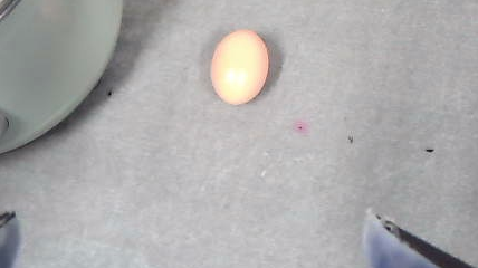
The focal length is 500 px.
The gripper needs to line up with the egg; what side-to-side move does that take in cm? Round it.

Right by 3 centimeters

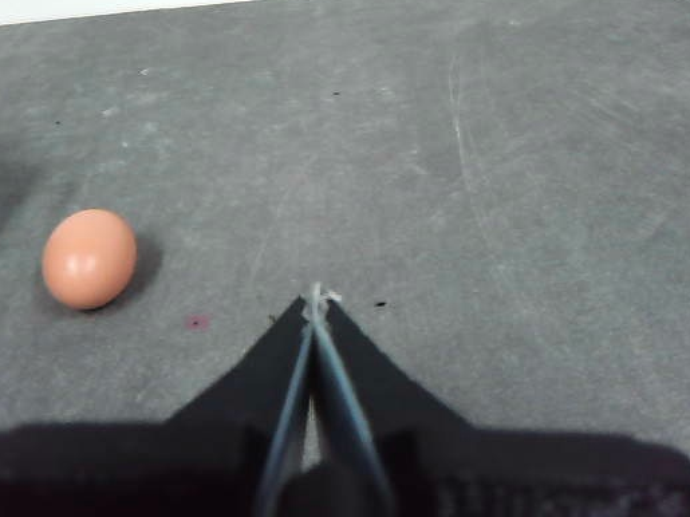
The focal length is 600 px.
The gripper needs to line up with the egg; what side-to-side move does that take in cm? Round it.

Left by 11 centimeters

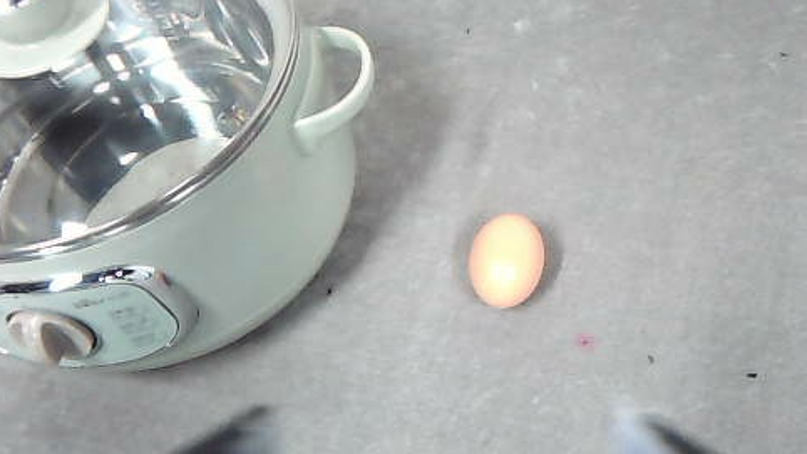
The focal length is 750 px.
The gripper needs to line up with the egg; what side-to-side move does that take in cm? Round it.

Right by 3 centimeters

